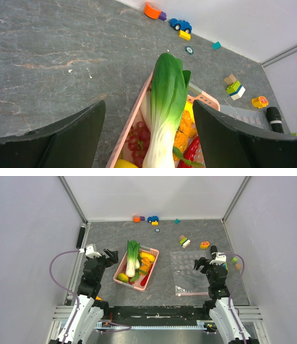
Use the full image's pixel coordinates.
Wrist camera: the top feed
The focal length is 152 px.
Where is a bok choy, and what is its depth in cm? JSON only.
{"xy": [167, 101], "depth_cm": 28.1}
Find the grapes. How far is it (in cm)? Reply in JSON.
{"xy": [137, 133], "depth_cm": 32.5}
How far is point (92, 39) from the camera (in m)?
0.42
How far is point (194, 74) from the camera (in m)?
0.55
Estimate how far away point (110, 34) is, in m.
0.46
